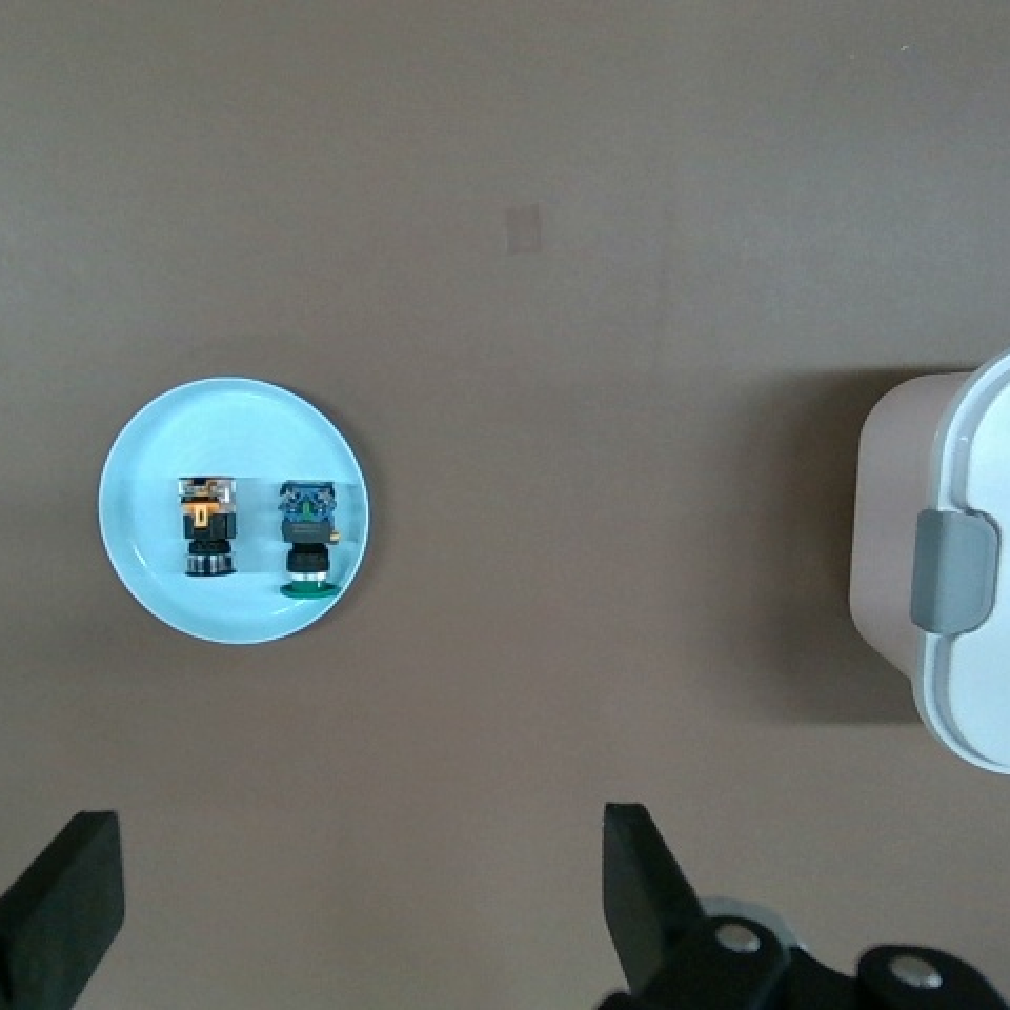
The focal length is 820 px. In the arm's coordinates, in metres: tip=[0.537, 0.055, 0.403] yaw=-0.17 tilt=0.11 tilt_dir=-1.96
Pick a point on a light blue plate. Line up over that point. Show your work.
Light blue plate: at (247, 430)
Spot straight below the gripper: (418, 488)
Gap right in the image ≈ -0.116 m
Gap up in the image ≈ 0.043 m
Image right, in the arm's axes = (cos(yaw), sin(yaw)) = (cos(-0.17), sin(-0.17)) = (0.986, -0.169)
Image up, in the arm's axes = (-sin(yaw), cos(yaw)) = (0.169, 0.986)
Move = gap right * image right + gap up * image up = -0.116 * (0.986, -0.169) + 0.043 * (0.169, 0.986) = (-0.107, 0.062) m
New position = tip + move = (0.537, 0.055) + (-0.107, 0.062) = (0.430, 0.117) m
Length of the move = sqrt((-0.107)^2 + 0.062^2) = 0.124 m
Lined up before the move (within 0.02 m)? 0.124 >= 0.02, so no
